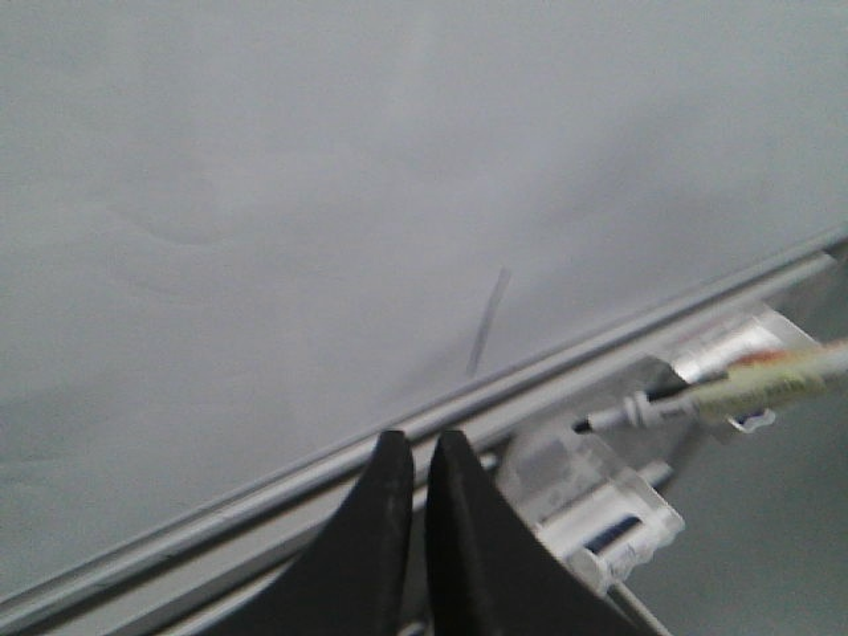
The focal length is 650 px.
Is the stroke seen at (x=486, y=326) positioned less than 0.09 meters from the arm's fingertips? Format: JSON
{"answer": false}
